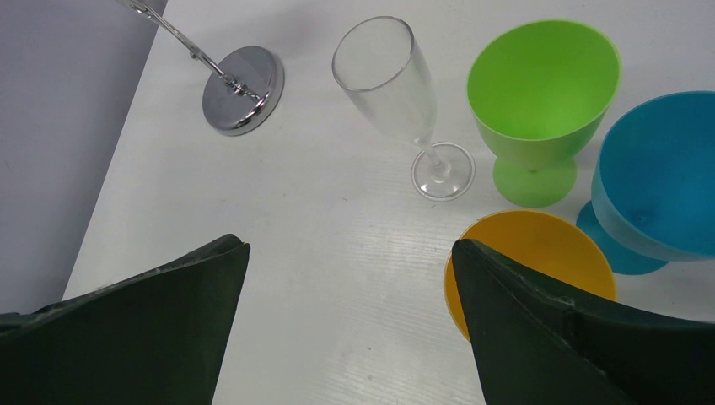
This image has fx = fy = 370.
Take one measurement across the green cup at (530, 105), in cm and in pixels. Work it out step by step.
Physical size ≈ 8.2 cm
Opposite edges: (468, 76), (593, 134)
Size in the image = √((593 - 468)² + (134 - 76)²) = 138 px
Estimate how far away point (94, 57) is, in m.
0.68
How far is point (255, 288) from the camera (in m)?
0.46
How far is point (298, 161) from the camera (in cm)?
48.7
